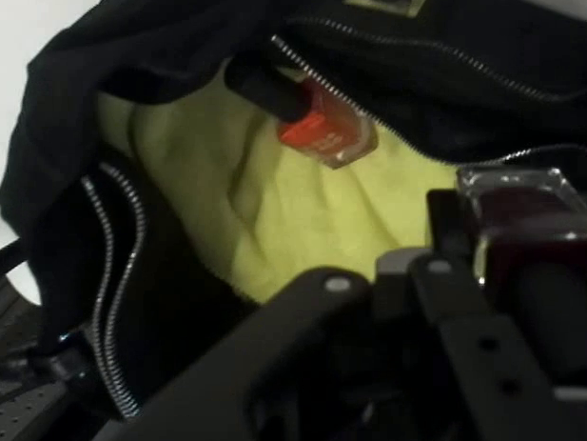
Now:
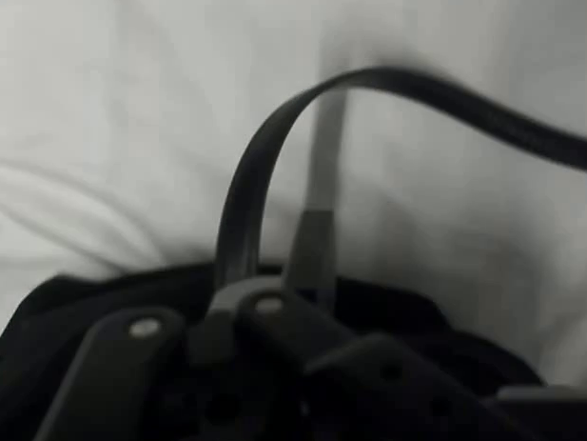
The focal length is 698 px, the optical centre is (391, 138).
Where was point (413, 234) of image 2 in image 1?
out of view
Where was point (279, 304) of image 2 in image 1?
on the gripper
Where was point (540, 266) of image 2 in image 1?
out of view
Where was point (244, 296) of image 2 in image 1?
on the gripper
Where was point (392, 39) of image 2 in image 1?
out of view
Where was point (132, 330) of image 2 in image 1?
on the gripper
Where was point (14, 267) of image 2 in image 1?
out of view
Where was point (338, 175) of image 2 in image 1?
out of view
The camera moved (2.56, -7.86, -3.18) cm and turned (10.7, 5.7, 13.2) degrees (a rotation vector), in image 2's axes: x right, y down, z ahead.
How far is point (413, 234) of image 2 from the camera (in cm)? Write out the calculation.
Same point in image 1: out of view, so can't triangulate
Estimated depth ≈ 35.1 cm
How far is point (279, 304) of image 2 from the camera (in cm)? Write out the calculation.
Same point in image 1: it moves with the camera, so can't triangulate
Estimated depth ≈ 11.5 cm
